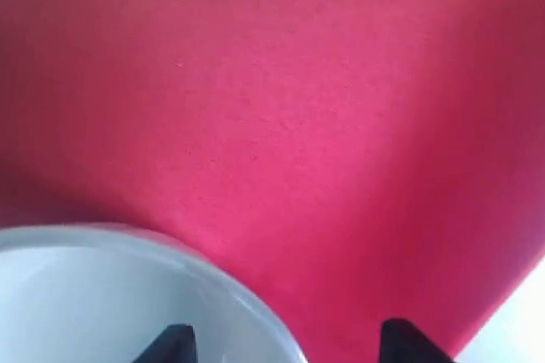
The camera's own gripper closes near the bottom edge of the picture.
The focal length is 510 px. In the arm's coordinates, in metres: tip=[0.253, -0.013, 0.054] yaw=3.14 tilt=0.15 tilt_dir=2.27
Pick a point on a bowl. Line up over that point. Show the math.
Bowl: pixel (55, 332)
Going straight down, the gripper lands at: (266, 236)
Error right in the picture ≈ -0.071 m
Error up in the picture ≈ -0.029 m
Picture right, in the arm's axes = (cos(yaw), sin(yaw)) = (cos(3.14), sin(3.14)) = (-1.000, 0.002)
Picture up, in the arm's axes = (-sin(yaw), cos(yaw)) = (-0.002, -1.000)
Move = error right × picture right + error up × picture up = -0.071 × (-1.000, 0.002) + (-0.029) × (-0.002, -1.000) = (0.071, 0.029) m
Target = tip + move = (0.253, -0.013) + (0.071, 0.029) = (0.324, 0.016) m
Length of the move = √(0.071² + 0.029²) = 0.077 m
Lined up before the move (within 0.02 m)? 0.077 ≥ 0.02, so no
